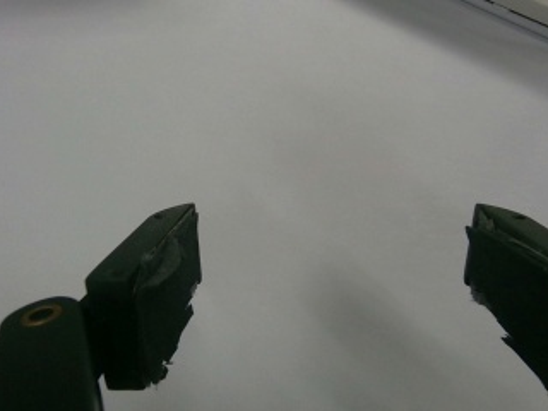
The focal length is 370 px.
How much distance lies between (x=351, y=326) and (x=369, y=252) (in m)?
0.03

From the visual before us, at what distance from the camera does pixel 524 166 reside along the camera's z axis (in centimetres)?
16.6

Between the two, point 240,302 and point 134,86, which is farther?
point 134,86

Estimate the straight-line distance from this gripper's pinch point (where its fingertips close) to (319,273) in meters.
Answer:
0.05

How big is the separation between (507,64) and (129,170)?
207 mm

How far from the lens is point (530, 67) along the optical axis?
0.19 m

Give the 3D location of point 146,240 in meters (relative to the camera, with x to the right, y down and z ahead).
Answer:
(-0.027, 0.008, 0.081)

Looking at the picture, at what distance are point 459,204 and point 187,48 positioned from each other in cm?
17.3

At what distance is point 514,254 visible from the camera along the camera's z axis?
7.4 cm

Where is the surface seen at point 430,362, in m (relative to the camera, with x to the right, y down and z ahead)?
(0.059, 0.059, 0.134)

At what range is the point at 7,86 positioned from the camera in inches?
8.54

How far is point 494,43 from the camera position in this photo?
20.1 cm

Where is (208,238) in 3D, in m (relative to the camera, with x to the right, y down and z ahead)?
(-0.029, 0.015, 0.166)

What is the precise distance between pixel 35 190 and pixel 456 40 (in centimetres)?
23.6

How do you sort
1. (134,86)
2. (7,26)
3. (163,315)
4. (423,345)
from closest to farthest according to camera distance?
(163,315)
(423,345)
(134,86)
(7,26)

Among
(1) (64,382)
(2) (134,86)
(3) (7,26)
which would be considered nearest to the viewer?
(1) (64,382)

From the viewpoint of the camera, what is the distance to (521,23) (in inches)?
7.97

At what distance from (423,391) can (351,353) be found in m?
0.03

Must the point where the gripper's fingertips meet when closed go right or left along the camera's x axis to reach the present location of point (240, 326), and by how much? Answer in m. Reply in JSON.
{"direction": "left", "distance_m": 0.030}

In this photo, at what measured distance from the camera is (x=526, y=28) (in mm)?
202

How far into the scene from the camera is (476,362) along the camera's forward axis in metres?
0.13

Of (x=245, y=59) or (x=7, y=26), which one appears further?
(x=7, y=26)

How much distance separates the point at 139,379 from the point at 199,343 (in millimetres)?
77

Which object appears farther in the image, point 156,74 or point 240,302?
point 156,74

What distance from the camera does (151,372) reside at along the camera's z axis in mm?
72

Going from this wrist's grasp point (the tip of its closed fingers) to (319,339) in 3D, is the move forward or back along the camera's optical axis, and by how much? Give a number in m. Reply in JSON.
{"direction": "forward", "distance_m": 0.031}

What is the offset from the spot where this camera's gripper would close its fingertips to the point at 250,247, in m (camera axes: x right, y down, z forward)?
(-0.027, 0.010, 0.050)
